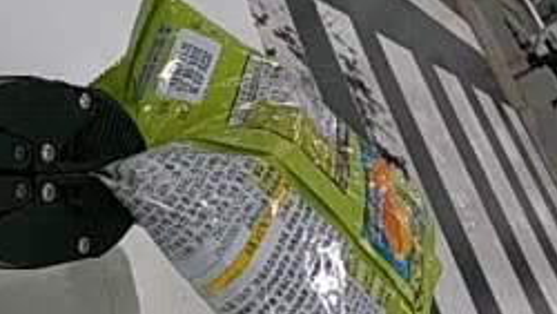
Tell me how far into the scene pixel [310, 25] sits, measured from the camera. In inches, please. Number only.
107.6

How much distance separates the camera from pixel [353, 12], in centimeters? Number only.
333.3

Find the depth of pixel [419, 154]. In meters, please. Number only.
2.969

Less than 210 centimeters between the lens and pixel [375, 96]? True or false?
false

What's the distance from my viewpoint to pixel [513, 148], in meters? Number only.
4.868

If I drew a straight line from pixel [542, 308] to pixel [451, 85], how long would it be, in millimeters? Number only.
1981

